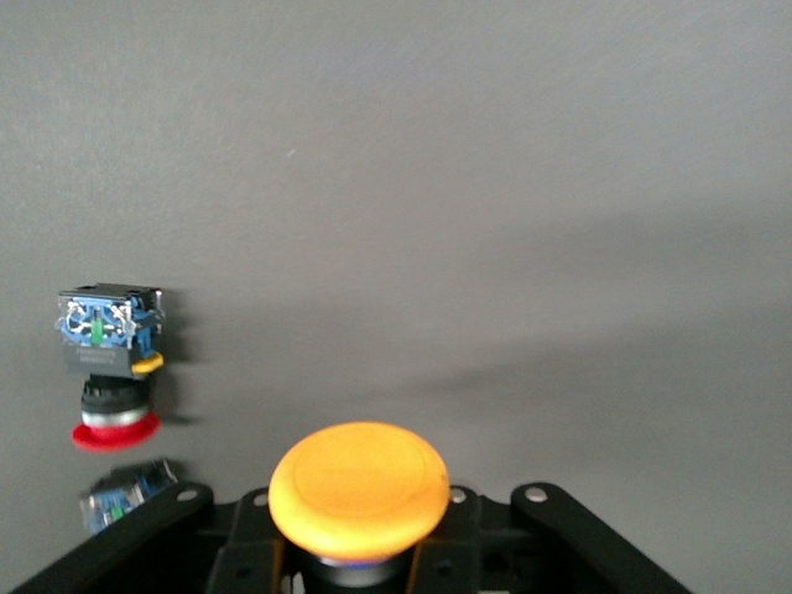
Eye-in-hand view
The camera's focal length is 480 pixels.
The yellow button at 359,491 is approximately 0.04 metres in width.
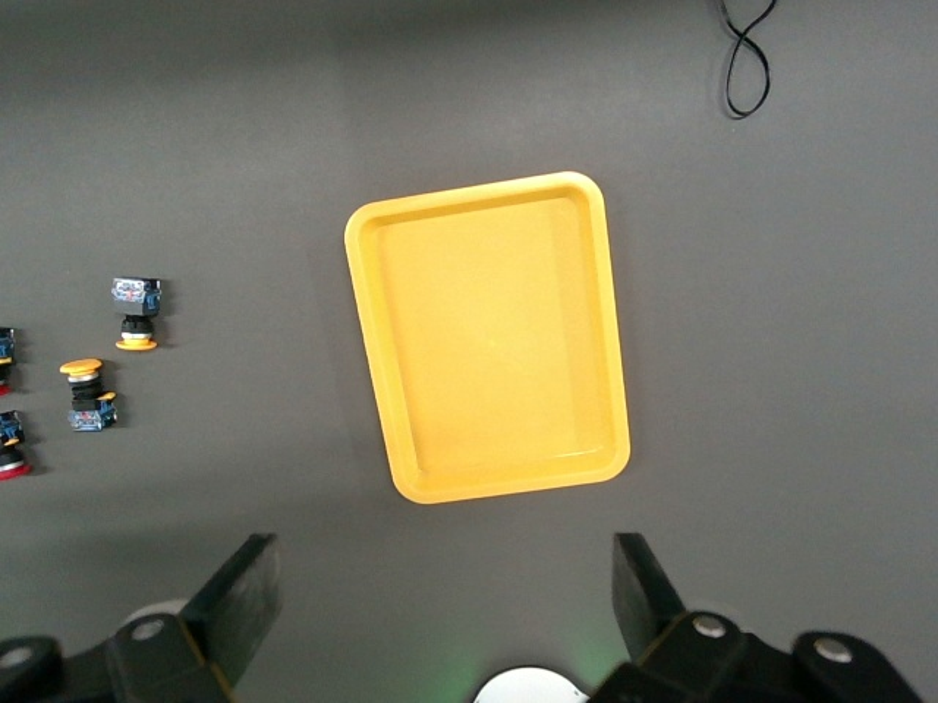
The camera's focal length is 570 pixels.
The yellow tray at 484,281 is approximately 0.27 metres in width.
